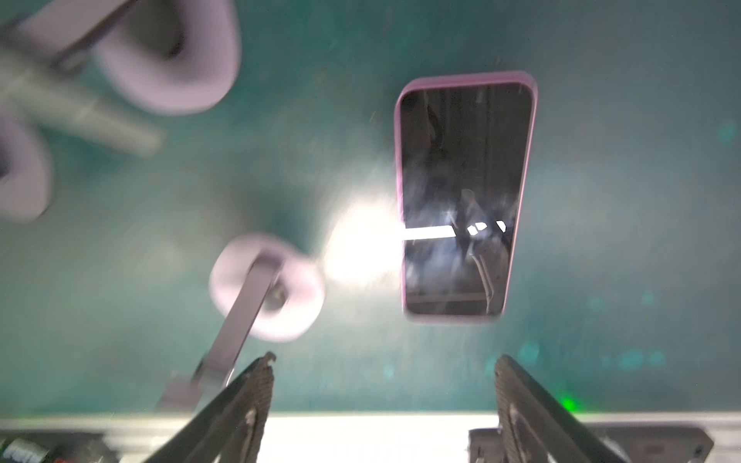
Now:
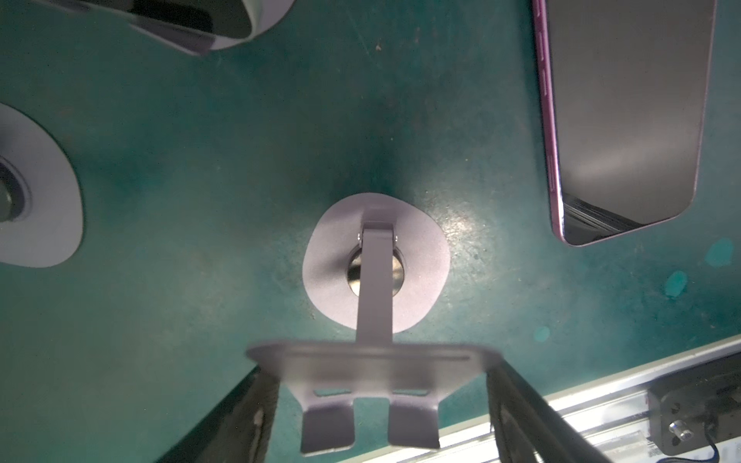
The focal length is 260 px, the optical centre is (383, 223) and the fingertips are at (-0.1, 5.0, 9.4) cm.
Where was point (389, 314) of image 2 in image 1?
[247, 332]
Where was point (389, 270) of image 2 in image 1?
[256, 303]
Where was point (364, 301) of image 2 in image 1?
[229, 318]
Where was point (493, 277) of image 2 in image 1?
[356, 323]
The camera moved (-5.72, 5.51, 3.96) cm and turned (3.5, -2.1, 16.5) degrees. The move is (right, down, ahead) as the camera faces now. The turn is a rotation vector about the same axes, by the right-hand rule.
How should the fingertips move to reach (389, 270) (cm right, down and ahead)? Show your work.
Match in image 1: (256, 303)
Lens distortion: small
Without the rotation = (256, 303) rotated by (-3.5, 2.1, -16.5) degrees = (295, 351)
Disparity in x = 295 - 389 = -94 px
Pixels from centre = 295 - 383 = -88 px
Depth = (focal length * move right - pixels from centre * move ahead) / disparity = (260 * (-5.72) - (-88) * 3.96) / (-94) = (-1487.2 - (-348.48)) / (-94) = -1138.72 / (-94) = 12.1 cm
Right of the camera = (x - centre x) * depth / focal length = (389 - 383) * 12.1 / 260 = 0.3 cm
Down from the camera = (y - centre y) * depth / focal length = (270 - 223) * 12.1 / 260 = 2.2 cm
Offset = (right, down, depth) - fingertips = (0.3, 2.2, 12.1) - (-0.1, 5.0, 9.4) = (0.4, -2.8, 2.7) cm
Would the fingertips close on that exact spot? no
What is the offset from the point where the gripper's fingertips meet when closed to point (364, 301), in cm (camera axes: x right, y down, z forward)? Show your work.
Match in image 1: (229, 318)
Lens distortion: small
Without the rotation = (229, 318) rotated by (-3.5, 2.1, -16.5) degrees = (273, 374)
Disparity in x = 273 - 364 = -91 px
Pixels from centre = 273 - 383 = -110 px
Depth = (focal length * move right - pixels from centre * move ahead) / disparity = (260 * (-5.72) - (-110) * 3.96) / (-91) = (-1487.2 - (-435.6)) / (-91) = -1051.6 / (-91) = 11.6 cm
Right of the camera ≈ -0.9 cm
Down from the camera ≈ 3.2 cm
Offset = (right, down, depth) - fingertips = (-0.9, 3.2, 11.6) - (-0.1, 5.0, 9.4) = (-0.8, -1.8, 2.2) cm
Would the fingertips close on that exact spot? no
